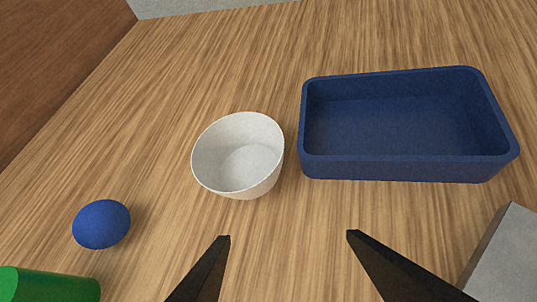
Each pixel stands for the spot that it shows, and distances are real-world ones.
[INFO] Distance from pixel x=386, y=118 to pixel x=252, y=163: 18.3 cm
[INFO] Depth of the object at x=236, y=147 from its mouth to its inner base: 5.1 cm
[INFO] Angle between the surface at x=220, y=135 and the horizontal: 76°
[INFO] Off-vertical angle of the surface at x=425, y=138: 90°
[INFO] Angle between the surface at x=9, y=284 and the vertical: 90°
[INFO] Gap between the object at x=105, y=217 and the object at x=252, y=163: 10.0 cm
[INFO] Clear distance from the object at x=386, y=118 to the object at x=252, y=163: 1.4 cm
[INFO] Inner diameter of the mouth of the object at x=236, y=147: 10.7 cm
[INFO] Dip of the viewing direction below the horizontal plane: 54°
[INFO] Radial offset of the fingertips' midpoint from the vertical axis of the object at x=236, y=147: 14.0 cm
